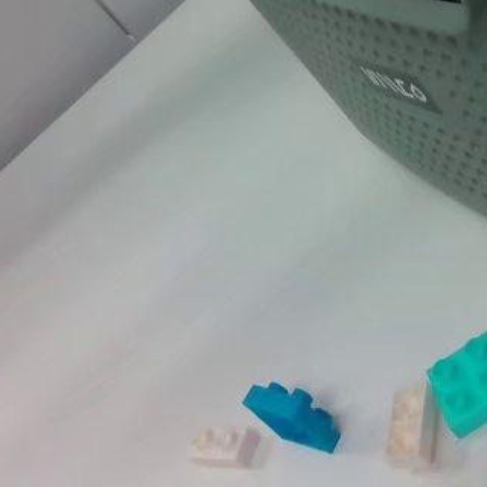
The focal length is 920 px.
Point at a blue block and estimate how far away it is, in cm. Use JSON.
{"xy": [305, 425], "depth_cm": 38.9}
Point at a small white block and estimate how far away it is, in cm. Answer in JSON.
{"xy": [216, 448], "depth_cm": 43.0}
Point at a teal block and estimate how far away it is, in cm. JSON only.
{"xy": [474, 384], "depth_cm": 36.7}
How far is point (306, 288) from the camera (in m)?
0.478
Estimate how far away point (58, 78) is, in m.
0.859
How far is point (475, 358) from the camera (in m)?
0.375
